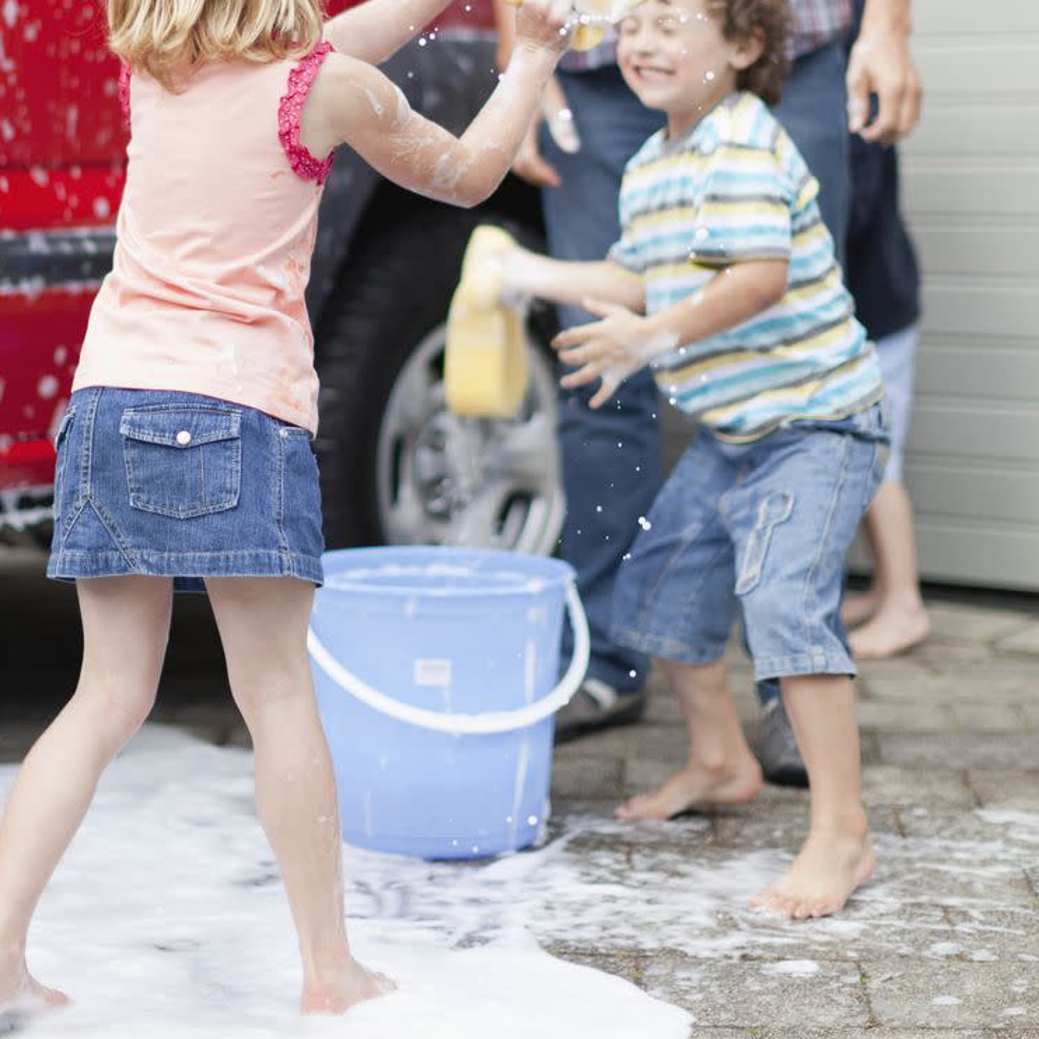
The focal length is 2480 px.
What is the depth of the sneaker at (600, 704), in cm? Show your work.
Edges: (556, 718), (645, 694)
True span across the view ~ 16.4 cm
Span in pixels = sqrt((645 - 556)**2 + (718 - 694)**2) = 92 px
Depth = focal length * true span / span in pixels = 2480 * 16.4 / 92 = 442.1 cm
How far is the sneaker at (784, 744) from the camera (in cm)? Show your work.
Edges: (771, 699), (801, 790)
True span across the view ~ 15.9 cm
Span in pixels = sqrt((801 - 771)**2 + (790 - 699)**2) = 96 px
Depth = focal length * true span / span in pixels = 2480 * 15.9 / 96 = 410.8 cm
